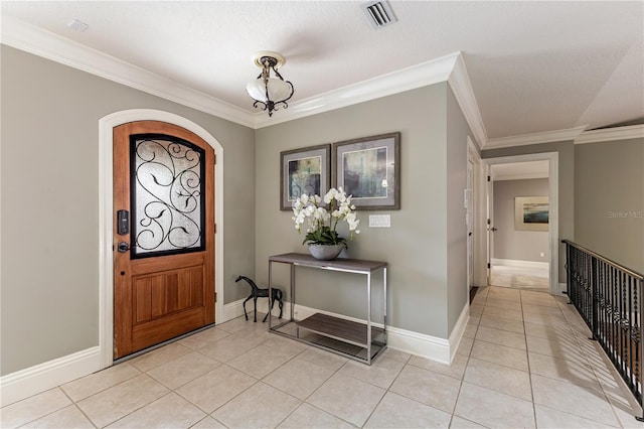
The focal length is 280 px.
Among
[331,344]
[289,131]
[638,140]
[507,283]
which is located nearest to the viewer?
[331,344]

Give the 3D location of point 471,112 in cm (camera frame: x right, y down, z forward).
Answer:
(173, -118, 327)

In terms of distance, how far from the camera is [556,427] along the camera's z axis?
1635 mm

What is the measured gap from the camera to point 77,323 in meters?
2.20

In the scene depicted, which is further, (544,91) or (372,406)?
(544,91)

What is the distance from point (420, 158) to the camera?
252 cm

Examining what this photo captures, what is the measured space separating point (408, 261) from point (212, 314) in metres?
2.22

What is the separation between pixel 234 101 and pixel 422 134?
2.08 metres

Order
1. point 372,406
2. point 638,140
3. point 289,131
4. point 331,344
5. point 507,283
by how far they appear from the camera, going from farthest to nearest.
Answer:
point 507,283, point 638,140, point 289,131, point 331,344, point 372,406

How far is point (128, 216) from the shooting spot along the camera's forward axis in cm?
247

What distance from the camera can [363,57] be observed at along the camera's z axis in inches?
91.0

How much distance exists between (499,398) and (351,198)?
1913mm

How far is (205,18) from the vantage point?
184 cm

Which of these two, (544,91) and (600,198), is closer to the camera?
(544,91)

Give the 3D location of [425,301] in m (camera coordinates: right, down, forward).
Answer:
(0.91, 0.77, 2.50)

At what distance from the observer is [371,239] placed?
9.12 ft

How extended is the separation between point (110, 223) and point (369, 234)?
2.29m

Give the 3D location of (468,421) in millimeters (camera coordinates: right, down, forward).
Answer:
(879, 1241, 1693)

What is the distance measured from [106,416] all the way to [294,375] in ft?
3.98

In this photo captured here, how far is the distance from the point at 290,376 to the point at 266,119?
9.36 ft

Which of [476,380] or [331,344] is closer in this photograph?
[476,380]

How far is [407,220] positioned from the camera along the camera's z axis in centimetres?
259

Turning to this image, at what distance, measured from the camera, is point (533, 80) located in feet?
8.75
